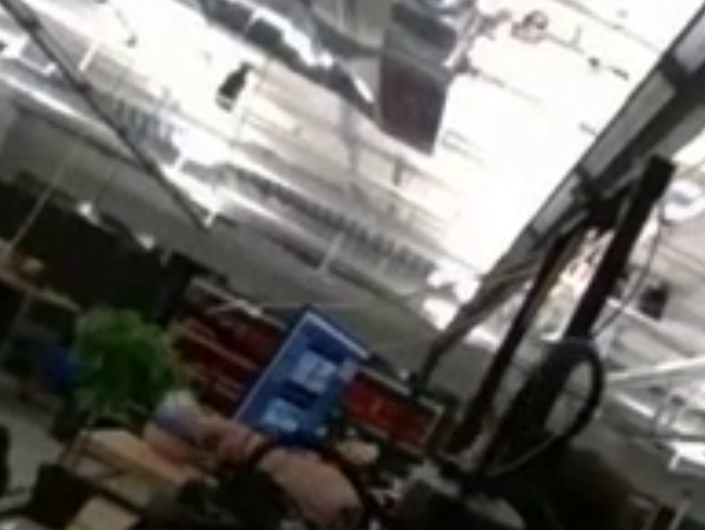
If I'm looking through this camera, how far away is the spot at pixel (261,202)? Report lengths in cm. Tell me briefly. The depth is 553 centimetres.
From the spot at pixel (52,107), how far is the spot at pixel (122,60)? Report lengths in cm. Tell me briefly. Close to 39 centimetres.
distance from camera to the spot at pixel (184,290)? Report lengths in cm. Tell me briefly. Its depth is about 551 centimetres.
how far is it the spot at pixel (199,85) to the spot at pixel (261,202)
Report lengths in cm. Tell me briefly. Roughly 59 centimetres in a straight line.
